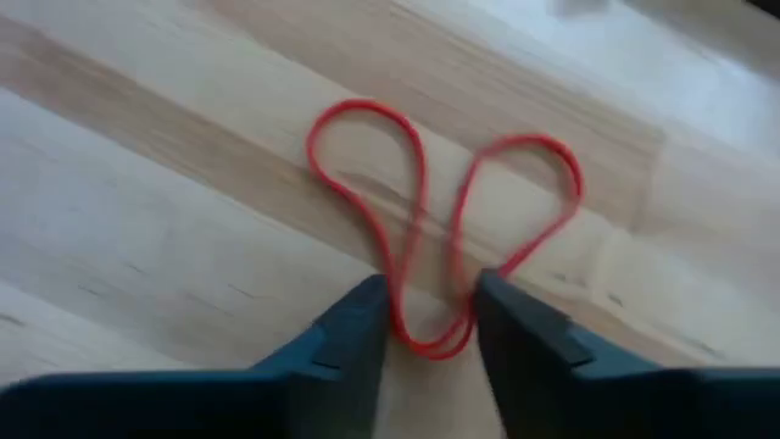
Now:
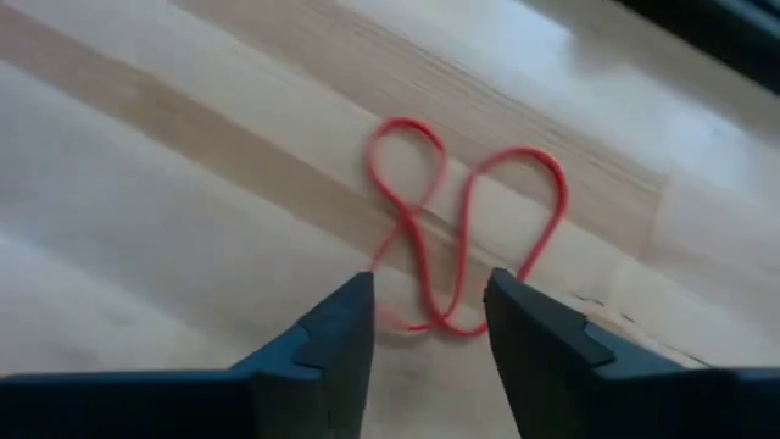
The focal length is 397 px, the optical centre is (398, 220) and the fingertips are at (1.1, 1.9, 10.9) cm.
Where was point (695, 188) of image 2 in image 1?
[697, 145]
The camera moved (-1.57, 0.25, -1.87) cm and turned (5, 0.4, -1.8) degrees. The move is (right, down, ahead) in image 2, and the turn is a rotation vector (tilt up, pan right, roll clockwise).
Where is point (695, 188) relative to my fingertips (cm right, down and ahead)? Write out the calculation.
Same point in image 1: (697, 145)
Lens distortion: small
Corrected for the turn = (697, 145) rotated by (-5, -0.4, 1.8) degrees = (691, 190)
Parallax in x = 691 − 695 = -4 px, too small to triangulate
Estimated depth ≈ 15.5 cm
Right of the camera = (x − centre x) × depth ÷ focal length = (695 − 398) × 15.5 ÷ 397 = 11.6 cm
Down from the camera = (y − centre y) × depth ÷ focal length = (188 − 220) × 15.5 ÷ 397 = -1.2 cm
From the fingertips = (right, down, depth) − fingertips = (11.6, -1.2, 15.5) − (1.1, 1.9, 10.9) = (10.5, -3.1, 4.6) cm
Between the fingers? no
